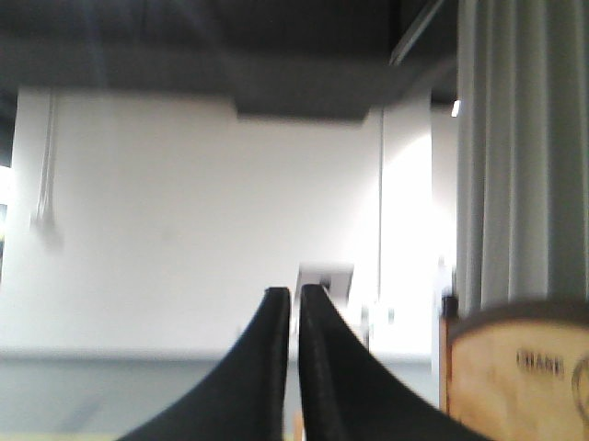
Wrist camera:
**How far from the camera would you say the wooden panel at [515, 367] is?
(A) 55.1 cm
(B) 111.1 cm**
(B)

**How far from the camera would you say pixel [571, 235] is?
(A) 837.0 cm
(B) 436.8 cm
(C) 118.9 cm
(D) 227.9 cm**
(C)

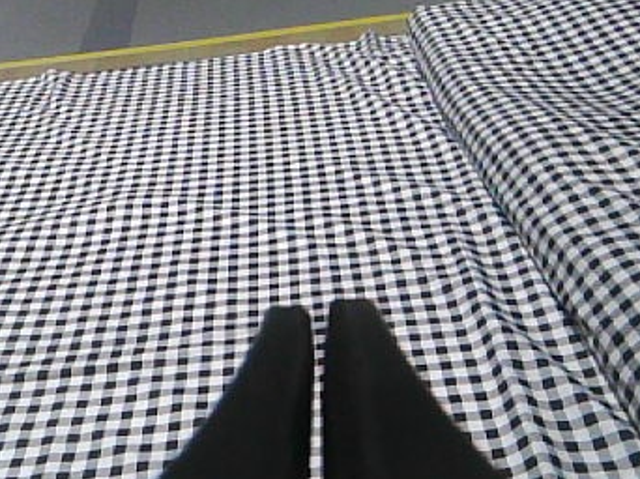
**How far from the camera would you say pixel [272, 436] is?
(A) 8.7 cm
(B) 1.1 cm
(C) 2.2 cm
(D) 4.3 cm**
(A)

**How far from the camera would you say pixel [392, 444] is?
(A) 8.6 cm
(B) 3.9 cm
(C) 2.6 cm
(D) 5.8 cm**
(A)

